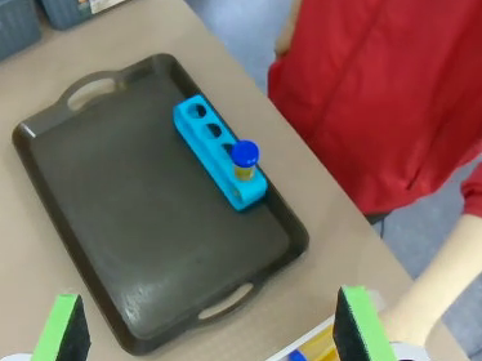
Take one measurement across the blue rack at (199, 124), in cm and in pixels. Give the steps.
Actual size ≈ 17.5 cm
Edges: (183, 101), (256, 202)
Apparent size = sqrt((256 - 183)^2 + (202 - 101)^2) = 125 px
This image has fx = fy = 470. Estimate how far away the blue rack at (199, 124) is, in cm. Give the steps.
Depth = focal length * actual size / apparent size = 470 * 17.5 / 125 = 65.8 cm
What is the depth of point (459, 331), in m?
1.431
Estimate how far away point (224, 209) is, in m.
0.652
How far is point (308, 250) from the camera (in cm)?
63.1
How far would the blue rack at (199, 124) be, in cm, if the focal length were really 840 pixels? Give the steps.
Depth = focal length * actual size / apparent size = 840 * 17.5 / 125 = 117.6 cm
